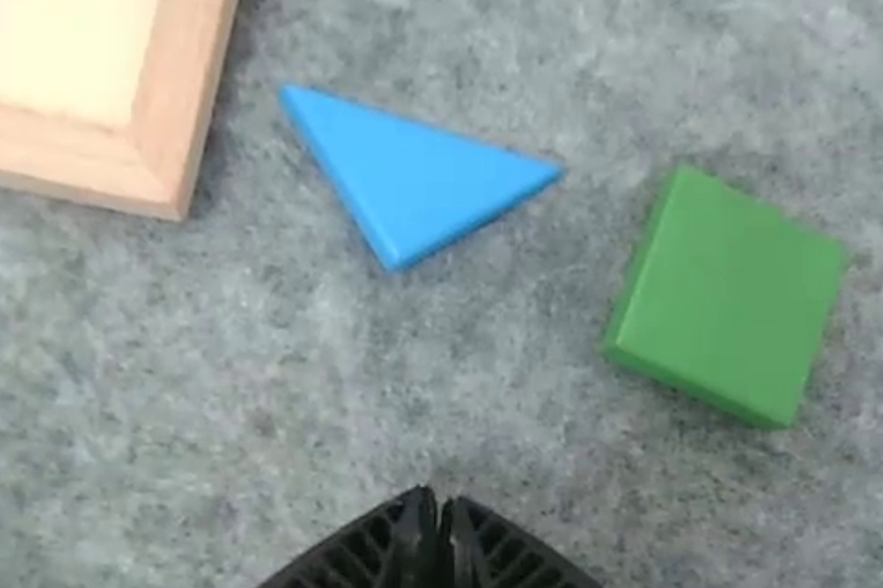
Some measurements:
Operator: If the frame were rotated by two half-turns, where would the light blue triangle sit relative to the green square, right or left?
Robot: left
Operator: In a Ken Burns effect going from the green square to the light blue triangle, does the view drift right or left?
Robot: left
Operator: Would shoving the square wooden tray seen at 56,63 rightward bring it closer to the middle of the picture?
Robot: yes
